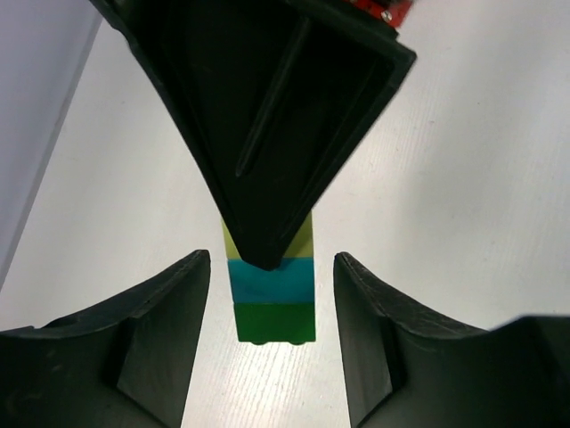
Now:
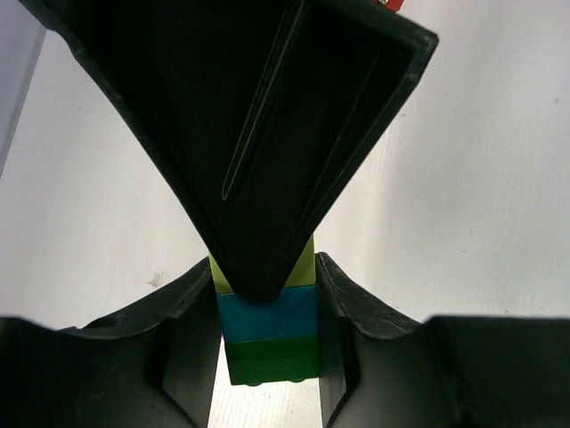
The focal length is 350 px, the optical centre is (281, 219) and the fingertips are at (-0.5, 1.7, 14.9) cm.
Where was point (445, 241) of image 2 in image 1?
[466, 248]
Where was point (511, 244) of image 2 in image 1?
[535, 256]
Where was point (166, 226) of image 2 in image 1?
[194, 217]
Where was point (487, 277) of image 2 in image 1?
[508, 287]
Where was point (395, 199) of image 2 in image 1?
[418, 204]
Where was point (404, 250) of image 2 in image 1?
[425, 254]
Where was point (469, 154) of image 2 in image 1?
[496, 164]
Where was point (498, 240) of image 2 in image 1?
[521, 250]
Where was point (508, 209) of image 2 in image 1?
[533, 221]
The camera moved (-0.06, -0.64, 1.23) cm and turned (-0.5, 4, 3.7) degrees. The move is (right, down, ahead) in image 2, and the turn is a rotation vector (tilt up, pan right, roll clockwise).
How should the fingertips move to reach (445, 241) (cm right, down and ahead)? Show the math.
Same point in image 1: (466, 248)
Lens distortion: small
Corrected for the turn = (466, 248) rotated by (0.5, -4, -3.7) degrees = (437, 233)
Shift in x = 437 - 445 = -8 px, too small to triangulate
Depth ≈ 31.0 cm
Right of the camera ≈ 14.7 cm
Down from the camera ≈ 1.9 cm
From the fingertips = (right, down, depth) - fingertips = (14.7, 1.9, 31.0) - (-0.5, 1.7, 14.9) = (15.2, 0.2, 16.1) cm
Would closing now pinch that exact spot? no
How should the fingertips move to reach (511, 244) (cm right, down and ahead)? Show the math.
Same point in image 1: (535, 256)
Lens distortion: small
Corrected for the turn = (535, 256) rotated by (0.5, -4, -3.7) degrees = (501, 236)
Shift in x = 501 - 511 = -10 px
Pixels from centre = 501 - 281 = 220 px
Depth = (focal length · move right - pixels from centre · move ahead) / shift = (350 · (-0.06) - 220 · 1.23) / (-10) = (-21 - 270.6) / (-10) = -291.6 / (-10) = 29.2 cm
Right of the camera ≈ 19.5 cm
Down from the camera ≈ 2.1 cm
From the fingertips = (right, down, depth) - fingertips = (19.5, 2.1, 29.2) - (-0.5, 1.7, 14.9) = (20.0, 0.4, 14.3) cm
Would closing now pinch that exact spot? no
